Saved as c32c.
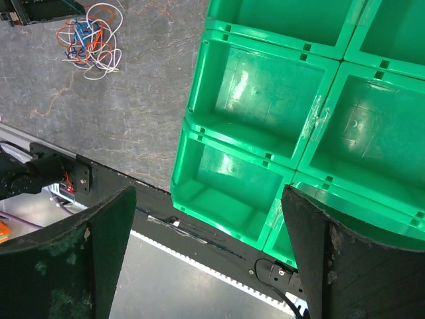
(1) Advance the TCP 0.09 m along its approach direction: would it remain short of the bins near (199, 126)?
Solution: yes
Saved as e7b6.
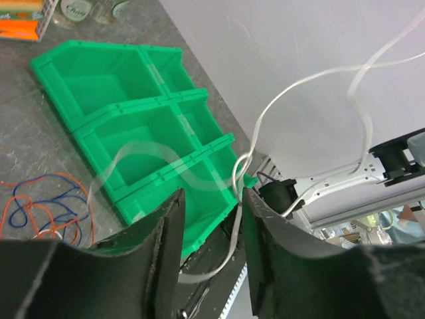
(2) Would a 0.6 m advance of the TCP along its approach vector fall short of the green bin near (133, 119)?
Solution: no
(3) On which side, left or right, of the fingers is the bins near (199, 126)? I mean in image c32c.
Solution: left
